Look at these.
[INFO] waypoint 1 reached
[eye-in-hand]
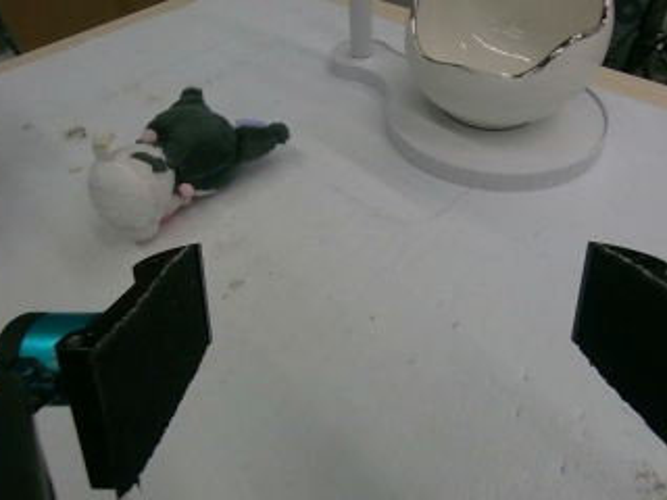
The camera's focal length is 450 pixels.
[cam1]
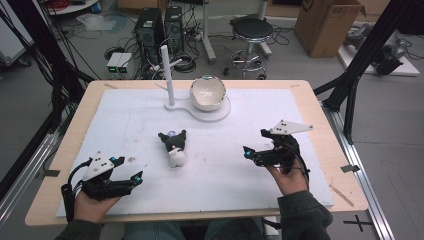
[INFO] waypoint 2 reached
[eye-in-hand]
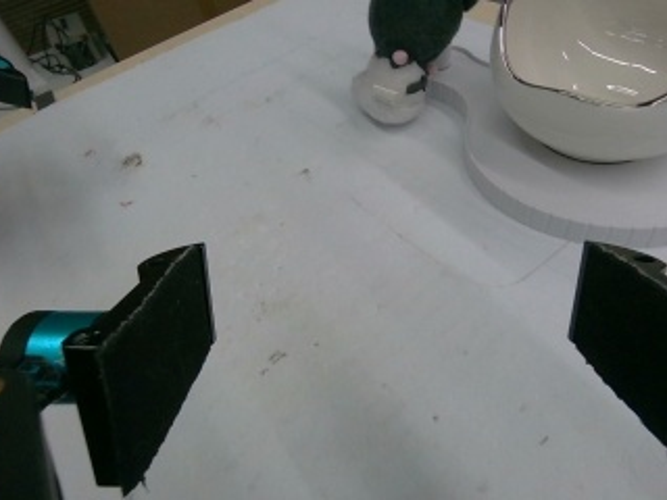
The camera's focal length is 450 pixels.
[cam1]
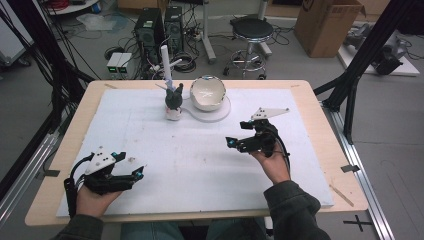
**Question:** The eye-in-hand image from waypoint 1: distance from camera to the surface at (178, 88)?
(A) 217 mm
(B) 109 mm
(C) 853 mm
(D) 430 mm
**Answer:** D

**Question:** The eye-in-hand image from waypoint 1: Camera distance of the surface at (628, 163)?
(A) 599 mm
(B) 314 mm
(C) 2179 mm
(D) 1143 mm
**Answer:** B

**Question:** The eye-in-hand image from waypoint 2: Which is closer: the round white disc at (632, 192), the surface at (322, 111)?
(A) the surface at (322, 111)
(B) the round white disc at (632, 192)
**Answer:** B

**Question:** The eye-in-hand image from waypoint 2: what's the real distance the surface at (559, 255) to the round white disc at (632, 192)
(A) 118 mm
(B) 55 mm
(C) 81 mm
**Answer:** B

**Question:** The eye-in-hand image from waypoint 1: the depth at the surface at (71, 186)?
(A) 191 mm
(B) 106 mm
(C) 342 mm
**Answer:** C

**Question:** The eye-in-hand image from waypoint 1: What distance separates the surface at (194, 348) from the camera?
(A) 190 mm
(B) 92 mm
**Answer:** B

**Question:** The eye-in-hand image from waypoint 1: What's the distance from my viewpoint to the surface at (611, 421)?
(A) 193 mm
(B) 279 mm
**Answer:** A

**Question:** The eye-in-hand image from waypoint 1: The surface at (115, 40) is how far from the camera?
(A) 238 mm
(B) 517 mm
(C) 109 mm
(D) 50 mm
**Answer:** B

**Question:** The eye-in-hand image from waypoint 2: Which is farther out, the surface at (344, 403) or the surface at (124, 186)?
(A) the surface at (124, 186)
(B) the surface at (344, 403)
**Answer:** A

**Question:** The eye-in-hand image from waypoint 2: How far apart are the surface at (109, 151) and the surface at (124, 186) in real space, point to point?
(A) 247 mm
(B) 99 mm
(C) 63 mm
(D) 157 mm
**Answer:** C

